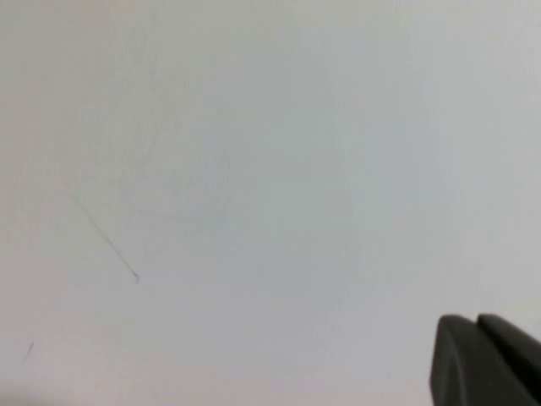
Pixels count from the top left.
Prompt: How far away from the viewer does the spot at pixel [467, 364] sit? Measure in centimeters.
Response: Roughly 9.1 cm from the viewpoint.

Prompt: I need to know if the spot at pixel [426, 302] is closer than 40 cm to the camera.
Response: No

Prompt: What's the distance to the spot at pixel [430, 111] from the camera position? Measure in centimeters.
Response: Approximately 50.1 cm.

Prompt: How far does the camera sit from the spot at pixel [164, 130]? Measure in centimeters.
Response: I'd estimate 52.0 cm.

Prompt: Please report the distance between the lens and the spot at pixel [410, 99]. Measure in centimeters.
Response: Somewhere near 49.9 cm.

